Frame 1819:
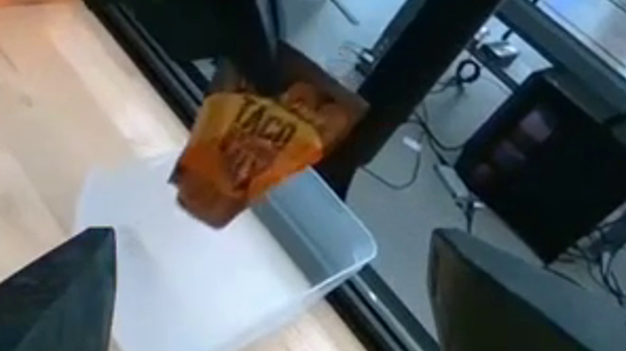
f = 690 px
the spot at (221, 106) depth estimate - 36 cm
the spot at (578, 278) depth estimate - 251 cm
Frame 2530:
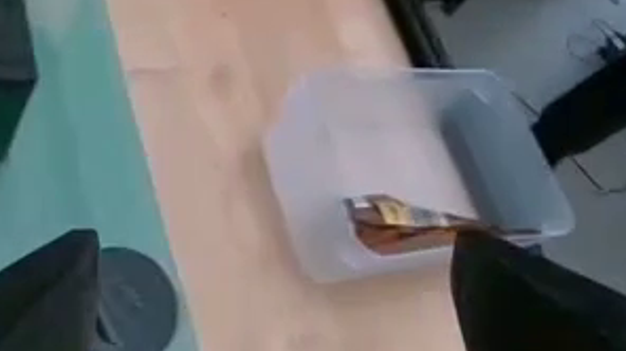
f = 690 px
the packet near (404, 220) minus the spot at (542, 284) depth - 33 cm
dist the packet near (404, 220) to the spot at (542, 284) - 34 cm
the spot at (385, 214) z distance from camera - 42 cm
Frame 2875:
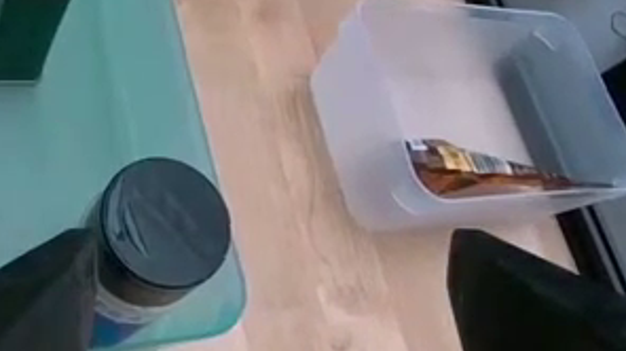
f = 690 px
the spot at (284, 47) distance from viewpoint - 43 cm
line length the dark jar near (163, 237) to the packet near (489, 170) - 23 cm
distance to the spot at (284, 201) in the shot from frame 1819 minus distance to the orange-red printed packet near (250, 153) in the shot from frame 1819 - 16 cm
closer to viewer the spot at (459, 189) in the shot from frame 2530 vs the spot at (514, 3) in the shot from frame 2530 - the spot at (459, 189) in the shot from frame 2530
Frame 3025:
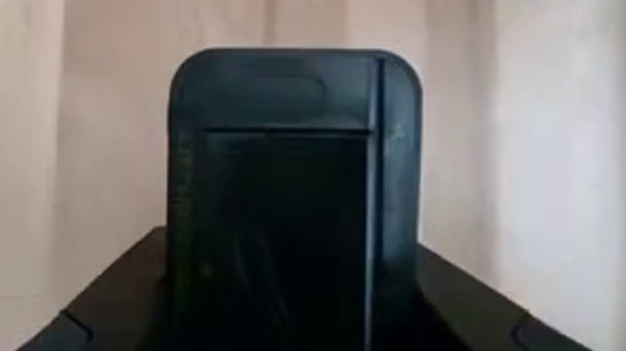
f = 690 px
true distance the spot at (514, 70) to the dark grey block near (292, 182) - 16 cm
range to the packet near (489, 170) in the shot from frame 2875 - 39 cm
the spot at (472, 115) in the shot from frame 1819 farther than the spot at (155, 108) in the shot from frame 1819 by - 249 cm
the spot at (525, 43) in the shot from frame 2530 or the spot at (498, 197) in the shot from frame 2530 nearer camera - the spot at (498, 197) in the shot from frame 2530
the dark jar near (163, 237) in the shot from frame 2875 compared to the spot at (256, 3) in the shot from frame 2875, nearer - the dark jar near (163, 237) in the shot from frame 2875
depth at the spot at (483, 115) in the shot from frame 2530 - 52 cm
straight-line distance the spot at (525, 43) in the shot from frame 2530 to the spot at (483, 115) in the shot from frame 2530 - 199 cm
